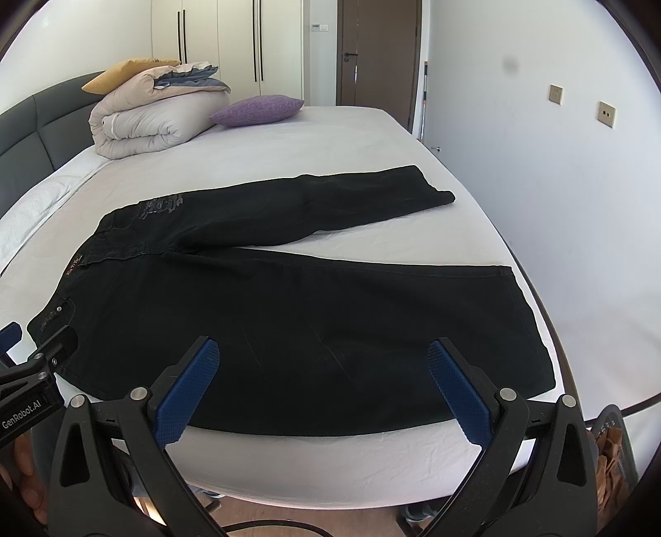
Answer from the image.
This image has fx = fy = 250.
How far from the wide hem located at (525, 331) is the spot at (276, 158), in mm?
718 millimetres.
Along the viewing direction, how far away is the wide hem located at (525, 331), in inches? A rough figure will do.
9 inches.
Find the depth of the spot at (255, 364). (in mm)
235 millimetres.
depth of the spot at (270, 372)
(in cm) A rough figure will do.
23 centimetres.
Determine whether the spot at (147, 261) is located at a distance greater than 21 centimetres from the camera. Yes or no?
Yes.
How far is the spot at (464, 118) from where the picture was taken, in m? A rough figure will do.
1.68 metres.
